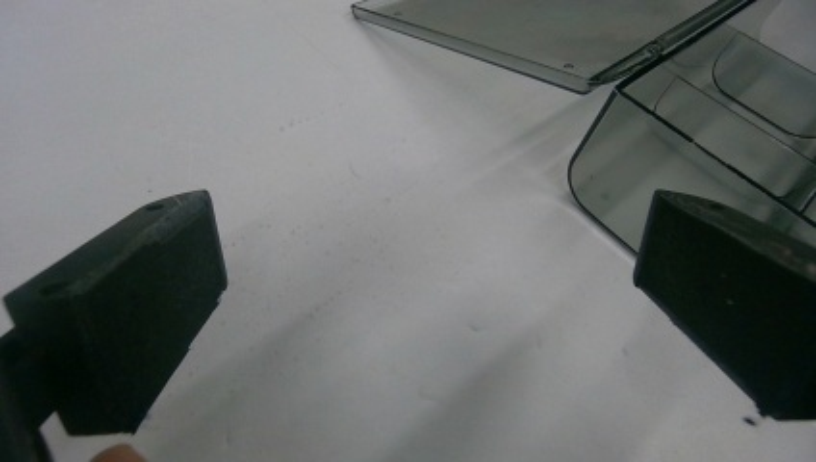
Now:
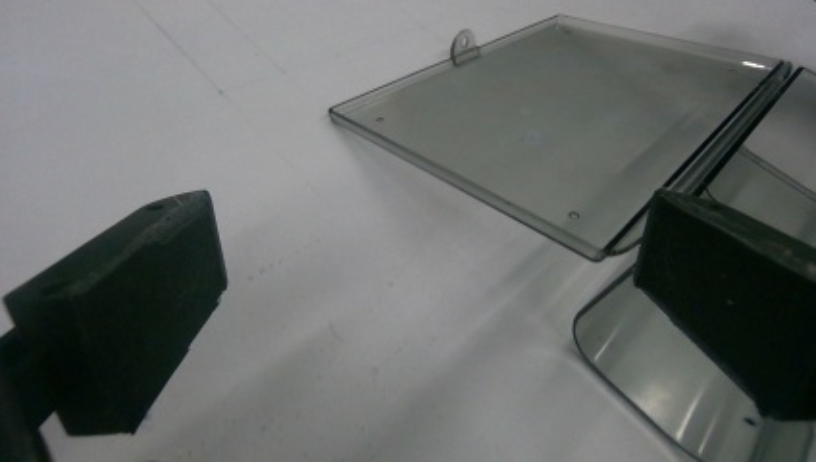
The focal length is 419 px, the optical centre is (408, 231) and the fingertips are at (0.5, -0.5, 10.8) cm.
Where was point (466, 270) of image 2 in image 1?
[474, 135]
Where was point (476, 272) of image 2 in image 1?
[483, 136]
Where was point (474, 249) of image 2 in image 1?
[483, 121]
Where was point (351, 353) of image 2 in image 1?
[366, 187]
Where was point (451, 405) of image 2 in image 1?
[454, 230]
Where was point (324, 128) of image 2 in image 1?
[347, 24]
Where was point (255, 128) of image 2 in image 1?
[285, 21]
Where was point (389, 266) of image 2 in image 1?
[403, 127]
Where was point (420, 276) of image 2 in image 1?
[431, 136]
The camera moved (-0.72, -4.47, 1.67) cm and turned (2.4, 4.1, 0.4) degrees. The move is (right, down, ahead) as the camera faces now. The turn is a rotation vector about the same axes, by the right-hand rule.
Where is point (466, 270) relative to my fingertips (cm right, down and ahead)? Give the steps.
Same point in image 1: (474, 135)
Lens distortion: small
Without the rotation = (474, 135) rotated by (-2.4, -4.1, -0.4) degrees = (443, 154)
Parallax in y = 154 - 270 = -116 px
Pixels from centre = 154 - 231 = -77 px
Depth = (focal length × move down - pixels from centre × move ahead) / parallax = (419 × (-4.47) - (-77) × 1.67) / (-116) = (-1872.93 - (-128.59)) / (-116) = -1744.34 / (-116) = 15.0 cm
Right of the camera = (x - centre x) × depth / focal length = (466 - 408) × 15.0 / 419 = 2.1 cm
Down from the camera = (y - centre y) × depth / focal length = (270 - 231) × 15.0 / 419 = 1.4 cm
Offset = (right, down, depth) - fingertips = (2.1, 1.4, 15.0) - (0.5, -0.5, 10.8) = (1.6, 1.9, 4.2) cm
If I closed now, would that point be between the fingertips? no
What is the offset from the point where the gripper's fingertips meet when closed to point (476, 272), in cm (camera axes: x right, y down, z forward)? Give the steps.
Same point in image 1: (483, 136)
Lens distortion: small
Without the rotation = (483, 136) rotated by (-2.4, -4.1, -0.4) degrees = (451, 155)
Parallax in y = 155 - 272 = -117 px
Pixels from centre = 155 - 231 = -76 px
Depth = (focal length × move down - pixels from centre × move ahead) / parallax = (419 × (-4.47) - (-76) × 1.67) / (-117) = (-1872.93 - (-126.92)) / (-117) = -1746.01 / (-117) = 14.9 cm
Right of the camera = (x - centre x) × depth / focal length = (476 - 408) × 14.9 / 419 = 2.4 cm
Down from the camera = (y - centre y) × depth / focal length = (272 - 231) × 14.9 / 419 = 1.5 cm
Offset = (right, down, depth) - fingertips = (2.4, 1.5, 14.9) - (0.5, -0.5, 10.8) = (1.9, 2.0, 4.1) cm
If I closed now, would that point be between the fingertips? no
